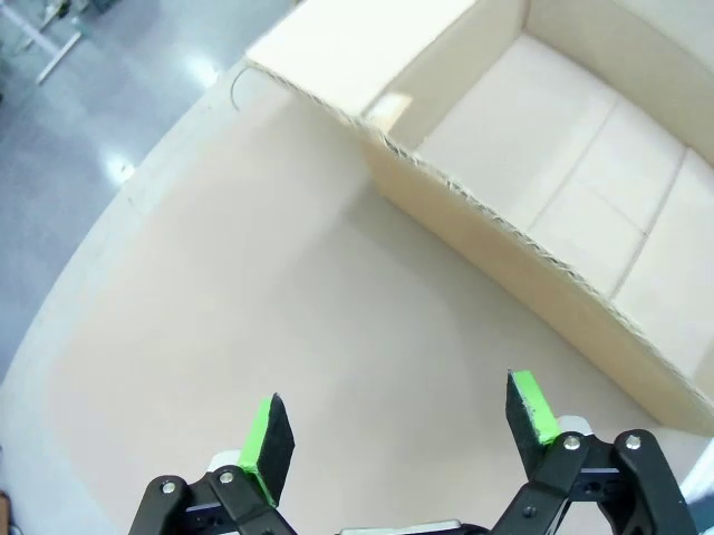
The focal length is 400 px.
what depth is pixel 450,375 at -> approx. 319 millimetres
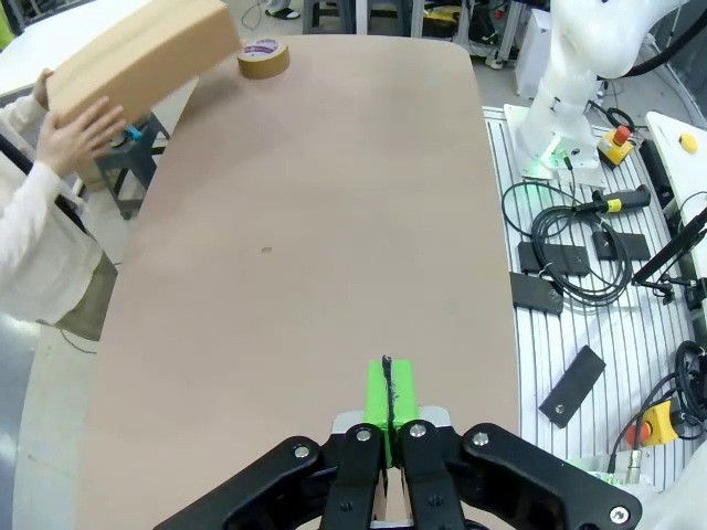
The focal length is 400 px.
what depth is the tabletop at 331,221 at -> approx. 597 millimetres
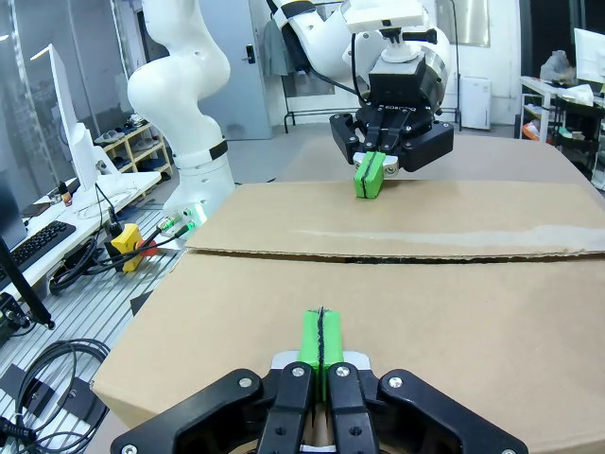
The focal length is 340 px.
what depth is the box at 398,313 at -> approx. 171 millimetres
